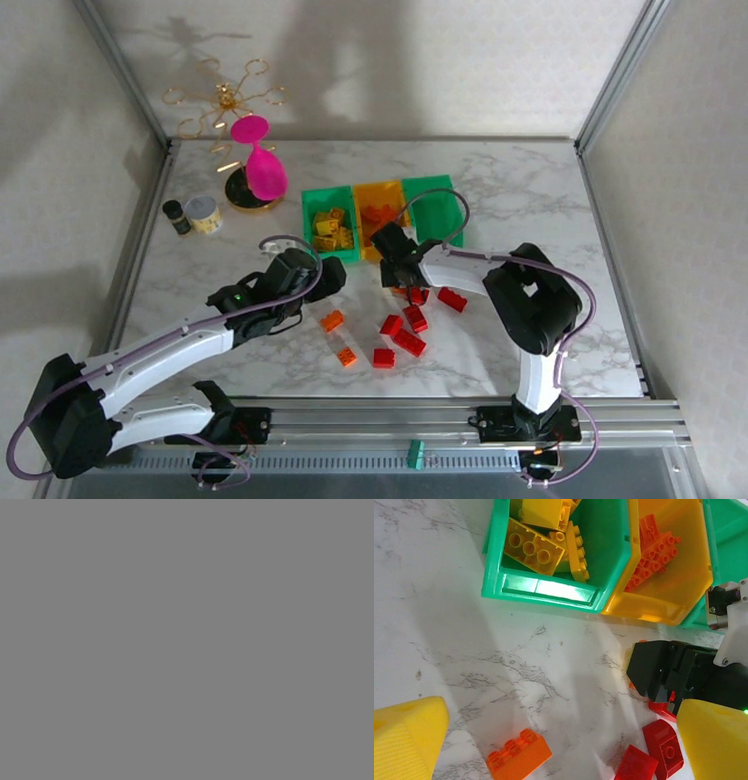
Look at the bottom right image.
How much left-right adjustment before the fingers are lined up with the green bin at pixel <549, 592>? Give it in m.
That's 0.013m to the left.
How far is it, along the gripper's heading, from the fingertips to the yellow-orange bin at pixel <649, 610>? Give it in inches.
Approx. 6.9in.
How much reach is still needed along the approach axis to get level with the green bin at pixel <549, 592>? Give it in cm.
That'd be 13.4cm.
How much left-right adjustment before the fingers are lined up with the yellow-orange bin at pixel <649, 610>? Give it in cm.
That's 9.8cm to the right.
